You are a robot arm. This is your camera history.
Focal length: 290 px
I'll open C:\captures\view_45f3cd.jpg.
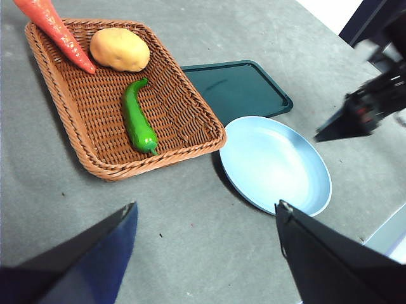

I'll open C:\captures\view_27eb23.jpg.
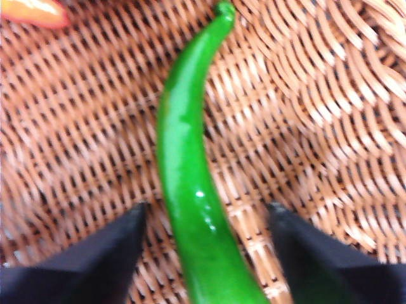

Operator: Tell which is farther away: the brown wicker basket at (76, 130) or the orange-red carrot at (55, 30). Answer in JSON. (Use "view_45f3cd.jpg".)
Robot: {"result": "orange-red carrot"}
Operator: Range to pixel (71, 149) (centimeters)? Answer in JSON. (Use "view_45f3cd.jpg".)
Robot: {"result_cm": 37.7}
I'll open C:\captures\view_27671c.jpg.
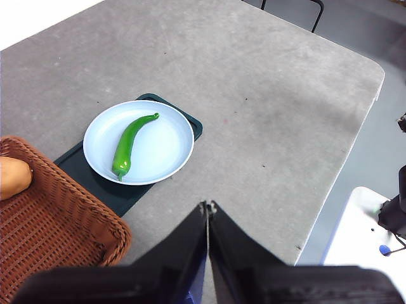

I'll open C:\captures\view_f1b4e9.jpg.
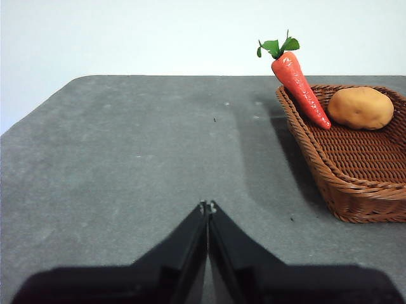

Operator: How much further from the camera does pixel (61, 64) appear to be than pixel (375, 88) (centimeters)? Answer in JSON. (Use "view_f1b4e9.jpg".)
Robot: {"result_cm": 23.3}
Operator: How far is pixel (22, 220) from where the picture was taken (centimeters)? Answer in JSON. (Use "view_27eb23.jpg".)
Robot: {"result_cm": 14.6}
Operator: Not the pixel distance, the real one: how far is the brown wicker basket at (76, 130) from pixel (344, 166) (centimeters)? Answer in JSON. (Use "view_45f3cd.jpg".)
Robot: {"result_cm": 47.9}
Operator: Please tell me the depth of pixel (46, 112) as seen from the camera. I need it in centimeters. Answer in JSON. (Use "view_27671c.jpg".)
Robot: {"result_cm": 58.8}
